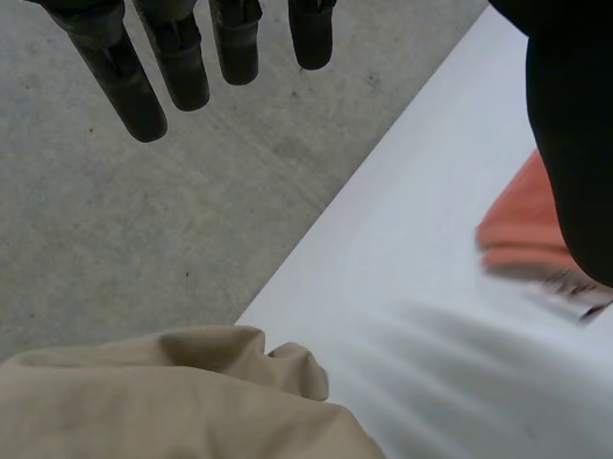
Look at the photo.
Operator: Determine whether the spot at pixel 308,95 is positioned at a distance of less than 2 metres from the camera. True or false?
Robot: True
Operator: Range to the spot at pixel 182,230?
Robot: 0.655 metres
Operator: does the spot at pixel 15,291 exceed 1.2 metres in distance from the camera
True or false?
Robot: False
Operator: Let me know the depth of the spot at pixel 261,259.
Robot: 0.693 metres
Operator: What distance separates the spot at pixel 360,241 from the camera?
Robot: 0.512 metres
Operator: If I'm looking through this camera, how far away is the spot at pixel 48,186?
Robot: 0.600 metres
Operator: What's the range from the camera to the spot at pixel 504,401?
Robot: 0.227 metres
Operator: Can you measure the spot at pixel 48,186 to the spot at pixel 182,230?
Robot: 0.175 metres
